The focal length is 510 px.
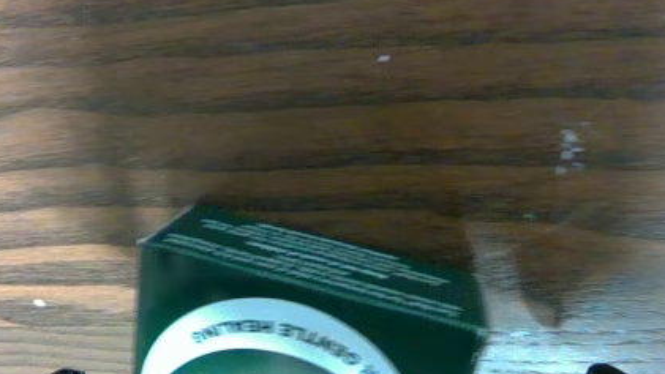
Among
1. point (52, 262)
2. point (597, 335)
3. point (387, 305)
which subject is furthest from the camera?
point (52, 262)

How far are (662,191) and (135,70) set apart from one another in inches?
4.32

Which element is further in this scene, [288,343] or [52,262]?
[52,262]

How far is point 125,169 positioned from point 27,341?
0.061 metres

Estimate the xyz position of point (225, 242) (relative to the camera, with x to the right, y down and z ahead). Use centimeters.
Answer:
(-2.1, 1.1, 9.9)

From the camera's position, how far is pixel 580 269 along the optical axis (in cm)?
10.5

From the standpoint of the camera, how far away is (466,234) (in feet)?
0.351

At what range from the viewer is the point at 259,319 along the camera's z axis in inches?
3.58

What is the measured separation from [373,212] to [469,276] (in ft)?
0.080

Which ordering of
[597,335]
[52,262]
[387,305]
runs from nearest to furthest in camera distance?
1. [387,305]
2. [597,335]
3. [52,262]

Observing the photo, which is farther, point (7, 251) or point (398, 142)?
point (7, 251)

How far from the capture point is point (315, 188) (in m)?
0.111

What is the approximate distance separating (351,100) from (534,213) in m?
0.043

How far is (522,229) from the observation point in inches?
4.12

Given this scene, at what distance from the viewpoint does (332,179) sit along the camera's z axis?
10.9 cm

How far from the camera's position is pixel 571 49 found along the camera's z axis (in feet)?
0.313

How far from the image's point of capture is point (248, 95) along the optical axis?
0.108 m

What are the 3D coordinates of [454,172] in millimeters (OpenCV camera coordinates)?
(25, -3, 104)

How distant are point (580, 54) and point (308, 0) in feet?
0.170

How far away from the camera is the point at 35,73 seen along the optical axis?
0.380ft

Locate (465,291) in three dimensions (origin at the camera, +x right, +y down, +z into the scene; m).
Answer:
(0.026, 0.020, 0.100)

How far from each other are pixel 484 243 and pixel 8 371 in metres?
0.134

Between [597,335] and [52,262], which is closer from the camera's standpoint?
[597,335]
